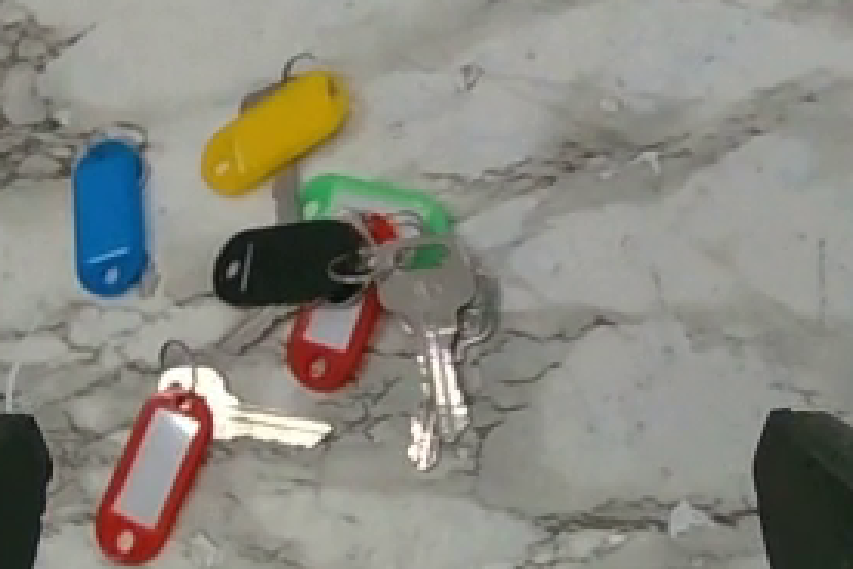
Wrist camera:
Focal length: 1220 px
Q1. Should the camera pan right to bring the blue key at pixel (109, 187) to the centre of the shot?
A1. no

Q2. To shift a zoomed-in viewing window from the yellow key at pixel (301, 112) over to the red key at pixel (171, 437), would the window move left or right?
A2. left

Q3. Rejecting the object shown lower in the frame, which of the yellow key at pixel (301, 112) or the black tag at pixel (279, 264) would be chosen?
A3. the yellow key

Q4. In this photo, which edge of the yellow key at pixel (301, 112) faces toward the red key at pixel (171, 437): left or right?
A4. left

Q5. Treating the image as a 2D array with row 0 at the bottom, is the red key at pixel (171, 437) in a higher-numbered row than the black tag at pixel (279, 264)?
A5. no

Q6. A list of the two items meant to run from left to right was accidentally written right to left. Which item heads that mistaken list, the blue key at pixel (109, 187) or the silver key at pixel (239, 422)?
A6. the silver key

